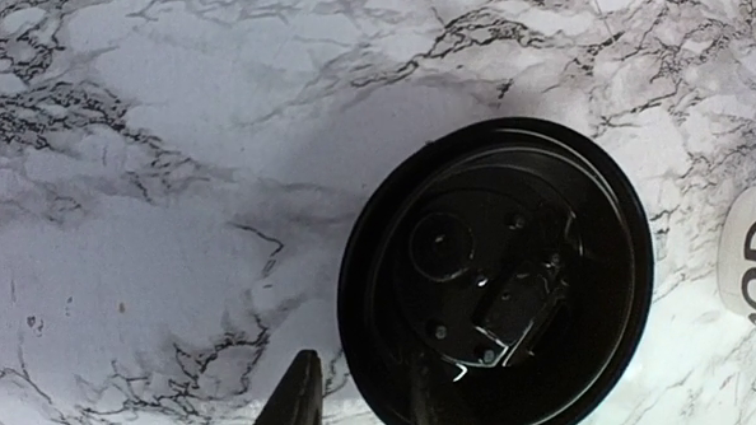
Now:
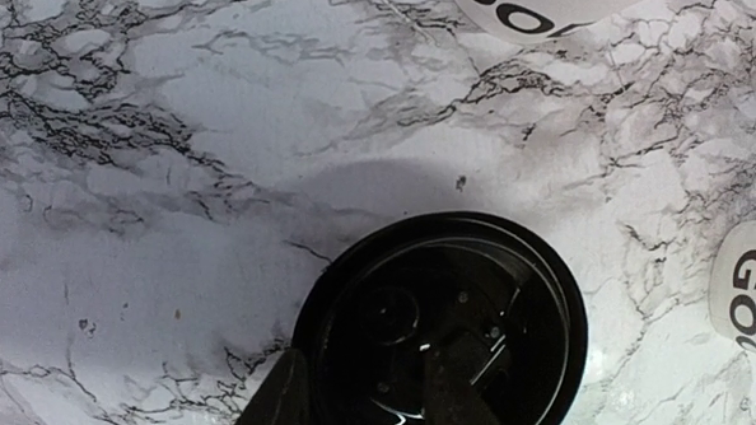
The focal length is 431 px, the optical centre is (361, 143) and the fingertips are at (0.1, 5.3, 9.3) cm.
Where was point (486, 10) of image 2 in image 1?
out of view
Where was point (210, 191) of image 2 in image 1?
[147, 171]
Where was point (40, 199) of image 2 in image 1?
out of view
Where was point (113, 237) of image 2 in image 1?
[53, 226]
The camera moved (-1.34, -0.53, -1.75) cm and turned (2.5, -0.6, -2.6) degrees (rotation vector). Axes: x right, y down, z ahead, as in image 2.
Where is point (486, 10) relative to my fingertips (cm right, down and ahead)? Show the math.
In image 1: out of view, so can't triangulate
Estimated depth ≈ 13.6 cm
Right of the camera ≈ 4.2 cm
Down from the camera ≈ -4.5 cm
From the fingertips = (right, down, depth) − fingertips = (4.2, -4.5, 13.6) − (0.1, 5.3, 9.3) = (4.1, -9.8, 4.3) cm
Is that point where the fingertips would close? no
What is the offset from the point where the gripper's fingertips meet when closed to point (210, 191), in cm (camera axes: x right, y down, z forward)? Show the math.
In image 1: (147, 171)
Lens distortion: too large to triangulate
Estimated depth ≈ 13.5 cm
Right of the camera ≈ -5.0 cm
Down from the camera ≈ 1.6 cm
From the fingertips = (right, down, depth) − fingertips = (-5.0, 1.6, 13.5) − (0.1, 5.3, 9.3) = (-5.1, -3.7, 4.2) cm
Is that point where the fingertips would close? no
